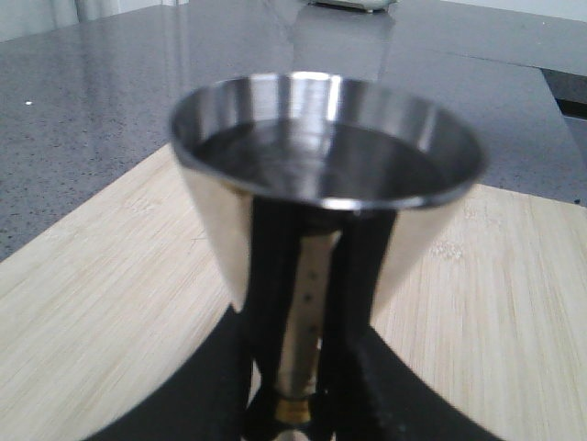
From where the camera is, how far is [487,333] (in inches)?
7.52

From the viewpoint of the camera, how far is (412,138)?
0.099m

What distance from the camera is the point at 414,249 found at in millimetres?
72

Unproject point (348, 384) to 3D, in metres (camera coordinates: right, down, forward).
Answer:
(0.010, 0.032, 0.081)

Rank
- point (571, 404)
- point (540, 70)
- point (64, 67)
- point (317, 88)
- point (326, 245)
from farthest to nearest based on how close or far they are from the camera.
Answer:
point (540, 70), point (64, 67), point (571, 404), point (317, 88), point (326, 245)

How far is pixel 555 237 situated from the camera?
0.254 m

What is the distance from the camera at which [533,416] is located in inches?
6.35

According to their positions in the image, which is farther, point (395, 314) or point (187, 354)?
point (395, 314)

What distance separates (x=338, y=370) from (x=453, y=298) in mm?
137

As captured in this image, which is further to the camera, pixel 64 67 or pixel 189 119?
pixel 64 67

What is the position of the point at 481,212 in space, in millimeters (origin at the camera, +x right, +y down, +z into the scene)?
(111, 6, 269)

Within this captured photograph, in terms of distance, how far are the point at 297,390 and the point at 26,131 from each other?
342 millimetres

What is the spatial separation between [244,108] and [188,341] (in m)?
0.109

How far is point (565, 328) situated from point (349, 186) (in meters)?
0.154

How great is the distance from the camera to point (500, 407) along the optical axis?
16.3 cm

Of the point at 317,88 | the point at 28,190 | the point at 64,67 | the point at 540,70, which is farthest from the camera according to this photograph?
the point at 540,70

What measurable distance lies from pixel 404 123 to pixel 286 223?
0.051 meters

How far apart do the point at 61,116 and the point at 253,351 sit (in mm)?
359

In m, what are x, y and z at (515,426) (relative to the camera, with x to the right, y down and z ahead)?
(0.076, 0.077, 0.157)

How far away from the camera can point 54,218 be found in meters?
0.260

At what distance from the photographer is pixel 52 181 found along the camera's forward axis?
29.3cm

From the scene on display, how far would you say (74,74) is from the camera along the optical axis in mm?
464

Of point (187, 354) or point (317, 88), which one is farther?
point (187, 354)
